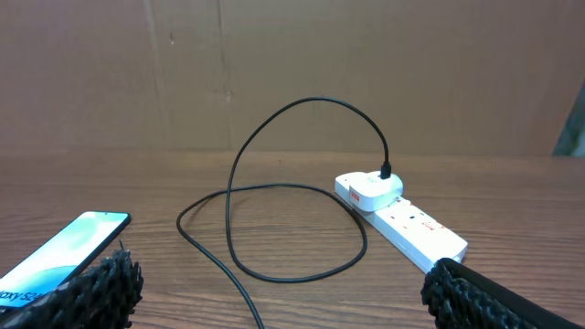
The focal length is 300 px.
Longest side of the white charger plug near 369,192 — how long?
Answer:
0.101 m
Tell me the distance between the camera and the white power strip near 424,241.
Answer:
0.336 m
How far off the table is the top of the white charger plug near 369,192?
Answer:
0.057 m
